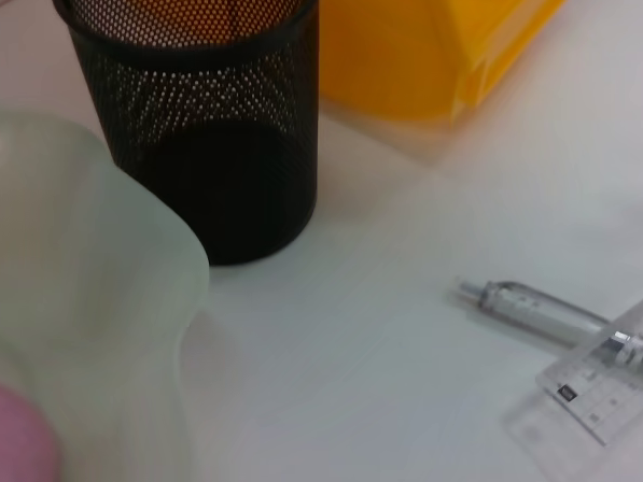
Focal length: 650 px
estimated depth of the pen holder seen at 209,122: 0.205 meters
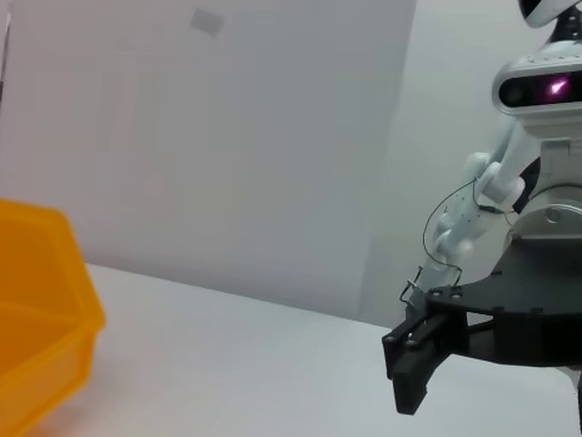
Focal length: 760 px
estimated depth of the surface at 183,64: 0.779 meters
